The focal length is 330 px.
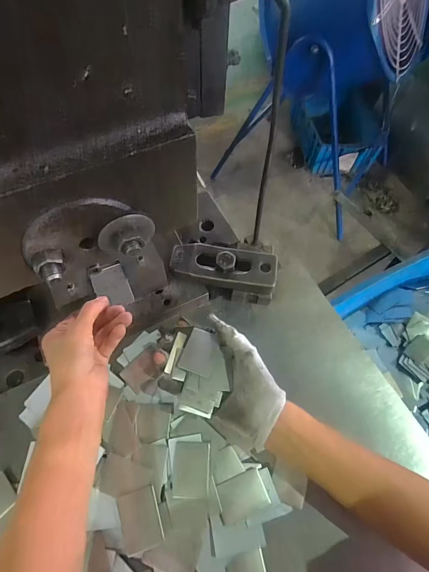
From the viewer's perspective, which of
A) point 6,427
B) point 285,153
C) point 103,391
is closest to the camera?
point 103,391

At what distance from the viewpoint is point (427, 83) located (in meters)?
1.358

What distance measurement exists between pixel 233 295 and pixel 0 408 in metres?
0.297

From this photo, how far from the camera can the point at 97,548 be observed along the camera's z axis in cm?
29.8

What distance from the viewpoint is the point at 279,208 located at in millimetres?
1595

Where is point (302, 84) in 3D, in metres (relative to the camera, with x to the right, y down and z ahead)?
(0.296, -0.682, 1.107)

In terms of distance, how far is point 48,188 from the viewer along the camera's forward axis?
172 mm

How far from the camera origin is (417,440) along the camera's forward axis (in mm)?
351

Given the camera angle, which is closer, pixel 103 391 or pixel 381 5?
pixel 103 391

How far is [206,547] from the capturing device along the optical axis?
0.987 ft

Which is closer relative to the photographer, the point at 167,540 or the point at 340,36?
the point at 167,540

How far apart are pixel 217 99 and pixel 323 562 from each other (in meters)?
0.454

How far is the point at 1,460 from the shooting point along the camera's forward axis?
341 mm

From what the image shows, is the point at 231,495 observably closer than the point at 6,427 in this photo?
Yes

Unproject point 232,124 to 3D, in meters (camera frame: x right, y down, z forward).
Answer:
(0.099, -0.884, 1.787)

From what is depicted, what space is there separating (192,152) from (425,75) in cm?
164.2

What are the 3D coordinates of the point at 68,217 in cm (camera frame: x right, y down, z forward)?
(-8.7, -4.1, 19.4)

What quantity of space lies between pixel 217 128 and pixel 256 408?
5.935 feet

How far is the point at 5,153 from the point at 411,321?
0.680m

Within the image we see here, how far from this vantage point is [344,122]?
161.2 cm

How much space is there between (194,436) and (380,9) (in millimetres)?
1061

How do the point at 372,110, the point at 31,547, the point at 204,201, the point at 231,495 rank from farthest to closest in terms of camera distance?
the point at 372,110 → the point at 204,201 → the point at 231,495 → the point at 31,547

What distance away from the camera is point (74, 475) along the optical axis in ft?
0.802
